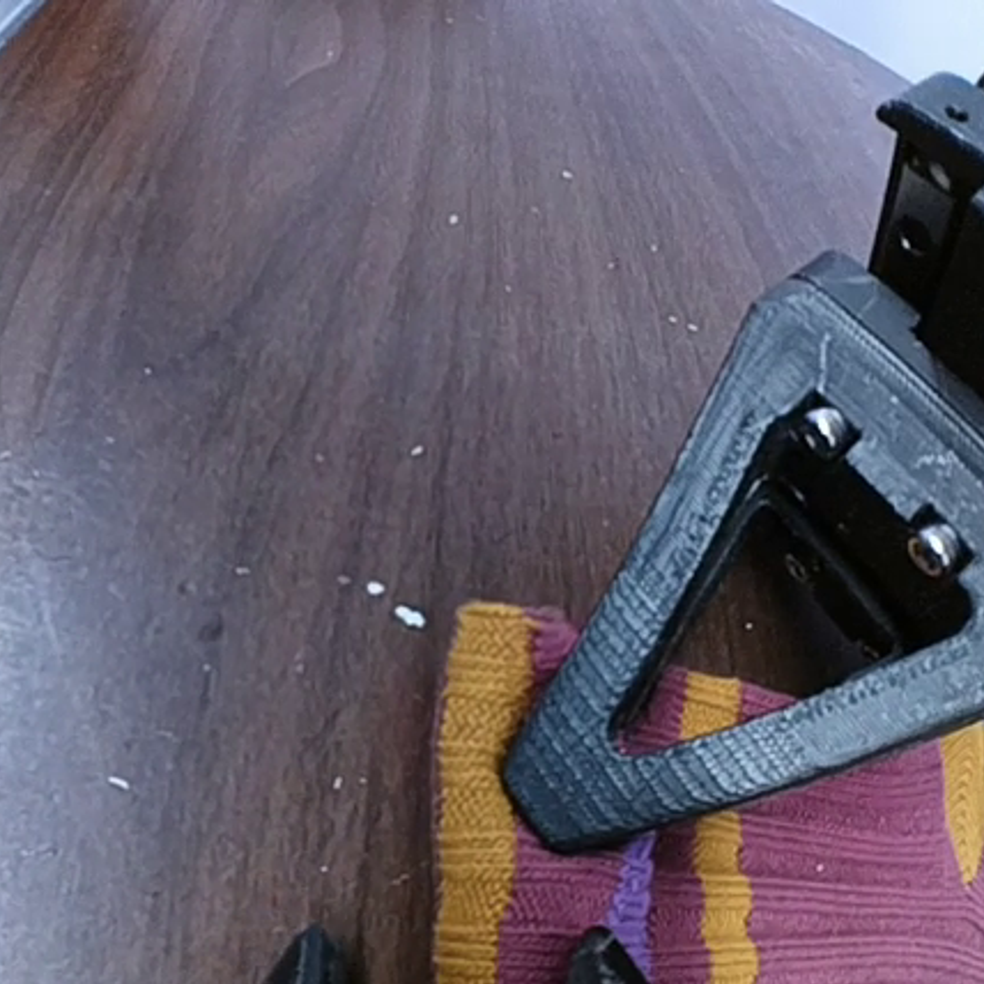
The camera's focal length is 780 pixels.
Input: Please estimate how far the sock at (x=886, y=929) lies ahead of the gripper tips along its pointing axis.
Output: 1.4 centimetres
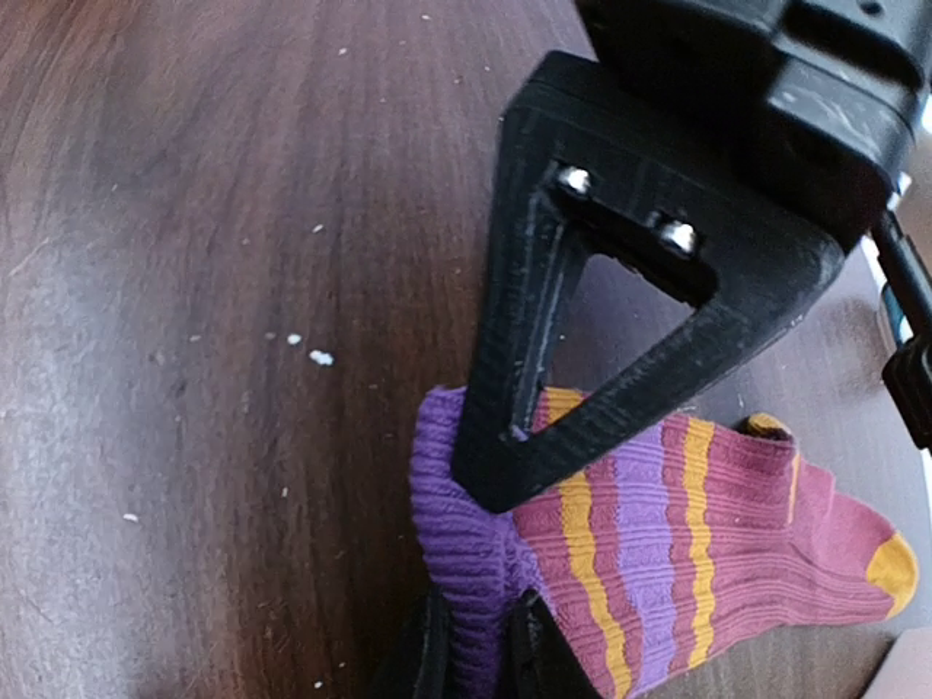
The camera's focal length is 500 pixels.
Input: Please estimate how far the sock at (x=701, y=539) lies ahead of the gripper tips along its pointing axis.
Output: 3.9 centimetres
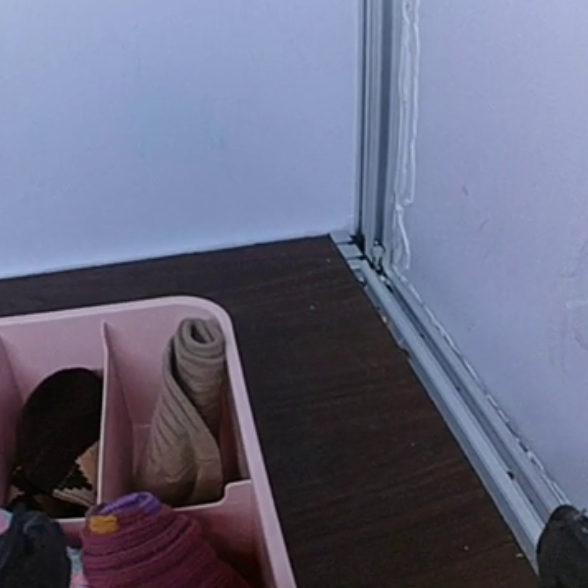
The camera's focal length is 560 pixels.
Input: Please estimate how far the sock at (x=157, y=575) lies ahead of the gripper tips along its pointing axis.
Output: 3.4 centimetres
